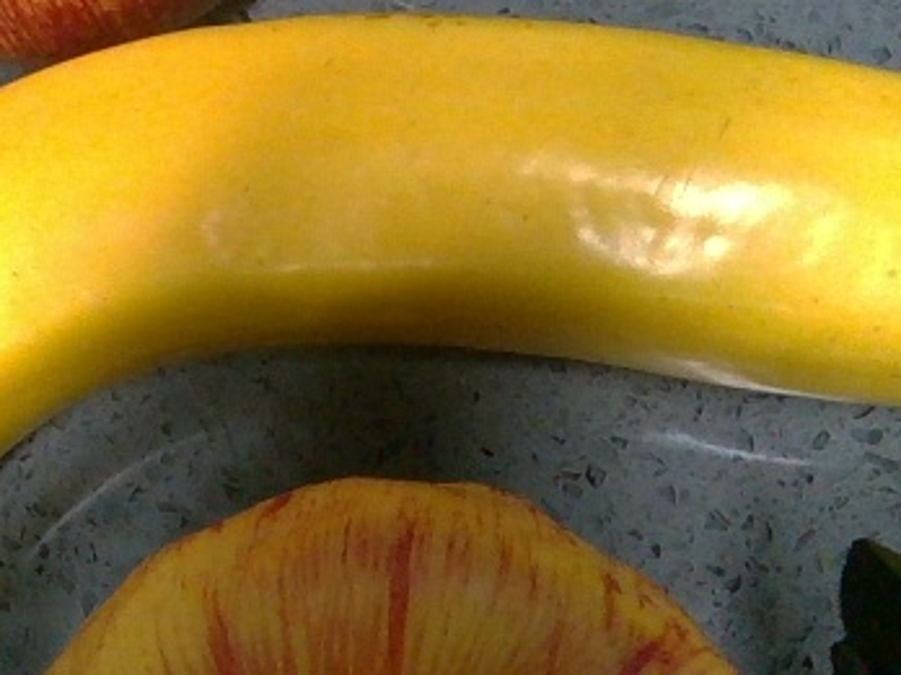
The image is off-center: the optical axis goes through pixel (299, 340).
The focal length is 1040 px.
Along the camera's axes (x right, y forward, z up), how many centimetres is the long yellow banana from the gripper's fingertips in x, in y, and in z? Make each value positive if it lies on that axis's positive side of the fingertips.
(-0.2, 0.9, 3.1)
